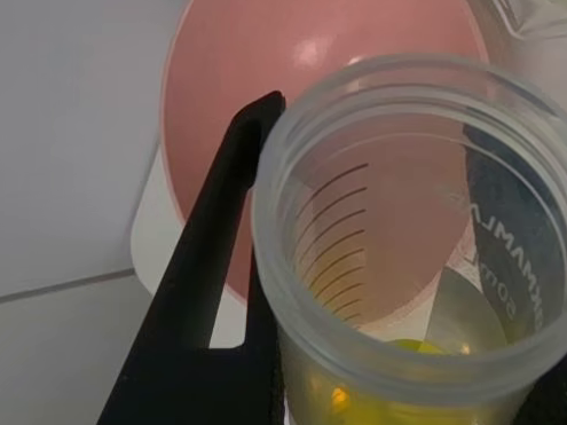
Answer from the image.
Give the depth of the spot at pixel x=31, y=24 relative to the camera. Answer: Depth: 32.2 cm.
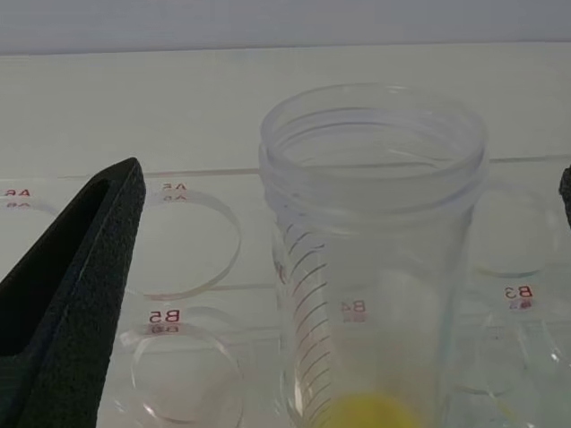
Give the depth of the spot at pixel x=71, y=31 relative to the camera. Answer: Depth: 50.4 cm.
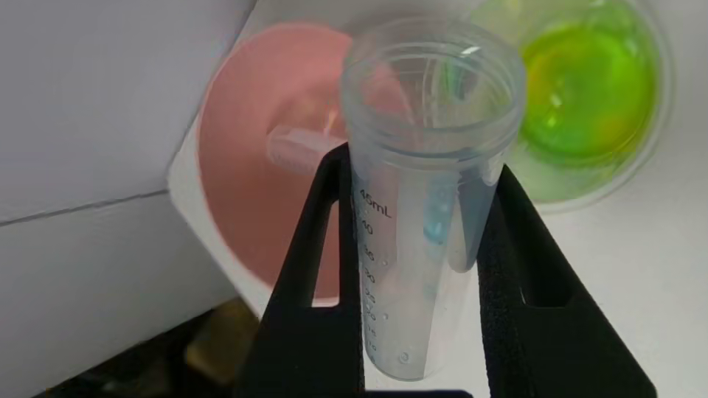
Give the depth of the spot at pixel x=135, y=108 relative to the camera. Answer: Depth: 34.1 cm.
